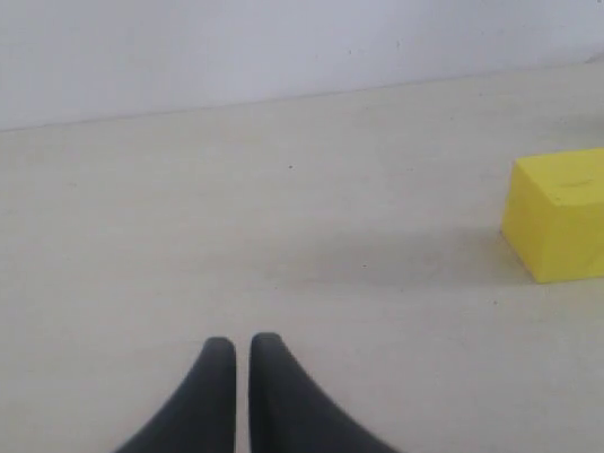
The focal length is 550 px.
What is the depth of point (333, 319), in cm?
35.0
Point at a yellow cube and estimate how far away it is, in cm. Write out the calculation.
Pixel: (559, 214)
Edges: (552, 154), (552, 281)
Span in the image = 281 - 154 = 127 px
True span ≈ 8.3 cm
Depth = focal length * true span / span in the image = 550 * 8.3 / 127 = 35.9 cm
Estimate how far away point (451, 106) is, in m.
0.58
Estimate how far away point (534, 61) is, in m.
0.63
